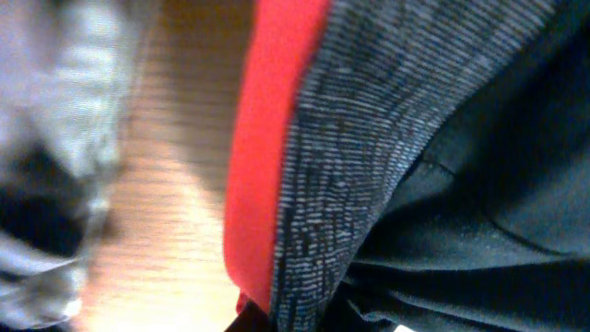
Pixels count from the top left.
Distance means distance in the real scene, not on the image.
### How far do you reckon the point at (423, 207) is from the point at (103, 218)?
The direct distance between the point at (423, 207) and the point at (103, 218) works out to 10.2 cm.

### The point at (423, 207) — depth?
Seen from the camera, the point at (423, 207) lies at a depth of 8.7 cm.

### I need the actual distance from the point at (24, 147) to the point at (74, 172), not the on-screen one.
The distance from the point at (24, 147) to the point at (74, 172) is 1.2 cm.

### What's the range from the camera to the point at (560, 82)?
Measured from the camera, the point at (560, 82) is 6.7 cm away.

